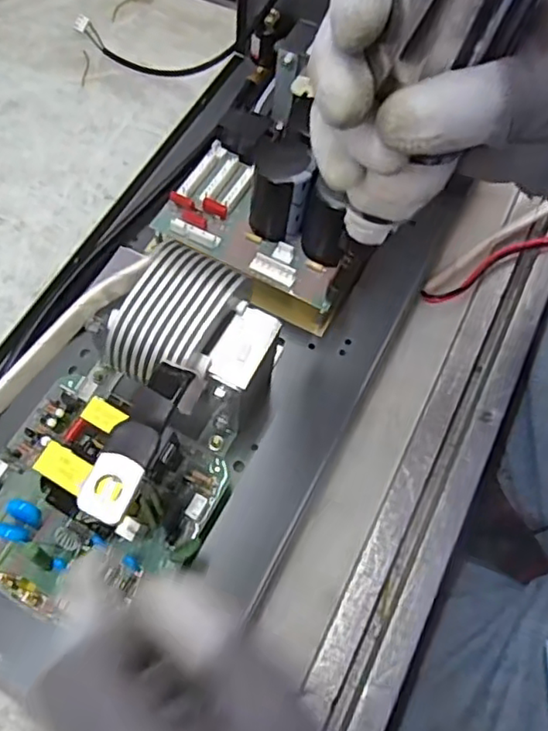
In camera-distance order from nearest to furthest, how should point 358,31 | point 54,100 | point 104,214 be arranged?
point 358,31, point 104,214, point 54,100

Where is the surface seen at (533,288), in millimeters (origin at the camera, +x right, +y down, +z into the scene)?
(161, -51, 424)

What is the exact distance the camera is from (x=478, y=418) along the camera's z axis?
38.2cm

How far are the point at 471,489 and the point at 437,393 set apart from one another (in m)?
0.057

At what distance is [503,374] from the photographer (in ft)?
1.294

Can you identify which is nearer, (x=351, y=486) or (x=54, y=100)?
(x=351, y=486)

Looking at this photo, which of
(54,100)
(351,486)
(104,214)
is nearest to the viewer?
(351,486)

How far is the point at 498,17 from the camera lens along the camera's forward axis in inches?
7.19

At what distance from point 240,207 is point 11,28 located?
30.1 cm

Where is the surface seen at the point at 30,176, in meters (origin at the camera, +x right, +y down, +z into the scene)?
(-0.180, -0.140, 0.430)

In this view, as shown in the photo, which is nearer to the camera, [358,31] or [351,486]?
[358,31]

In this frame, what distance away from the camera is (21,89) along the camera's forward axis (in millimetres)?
465

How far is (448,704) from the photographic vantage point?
0.426 meters

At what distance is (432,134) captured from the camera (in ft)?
0.645

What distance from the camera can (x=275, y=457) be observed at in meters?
0.399

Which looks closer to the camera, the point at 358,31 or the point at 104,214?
the point at 358,31

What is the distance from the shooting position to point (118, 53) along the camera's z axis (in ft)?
1.595

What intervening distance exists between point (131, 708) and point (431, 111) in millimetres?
199

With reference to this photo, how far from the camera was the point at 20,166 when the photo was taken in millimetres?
433

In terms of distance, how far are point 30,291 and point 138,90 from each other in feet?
0.653

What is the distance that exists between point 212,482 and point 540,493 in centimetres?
30.5

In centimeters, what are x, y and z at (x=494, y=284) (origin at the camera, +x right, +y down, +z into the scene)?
(13.6, -5.3, 41.9)

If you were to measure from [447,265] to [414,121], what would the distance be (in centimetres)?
24.2
